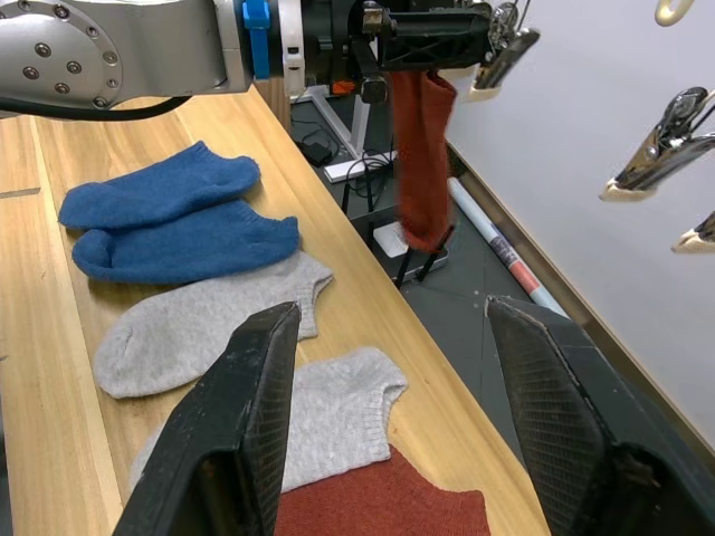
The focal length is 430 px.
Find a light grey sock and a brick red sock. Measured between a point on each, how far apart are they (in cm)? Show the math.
Light grey sock: pixel (172, 335), depth ≈ 32.5 cm
Brick red sock: pixel (383, 497), depth ≈ 26.8 cm
Offset across the image ≈ 18.1 cm
Depth offset = 32.5 − 26.8 = 5.7 cm
Straight-line distance = √(offset across the image² + depth offset²) = √(18.1² + 5.7²) = 19.0 cm
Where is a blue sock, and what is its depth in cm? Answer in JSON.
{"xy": [194, 179], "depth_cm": 43.5}
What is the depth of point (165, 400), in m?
0.301
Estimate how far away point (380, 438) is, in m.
0.288
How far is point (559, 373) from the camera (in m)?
0.069
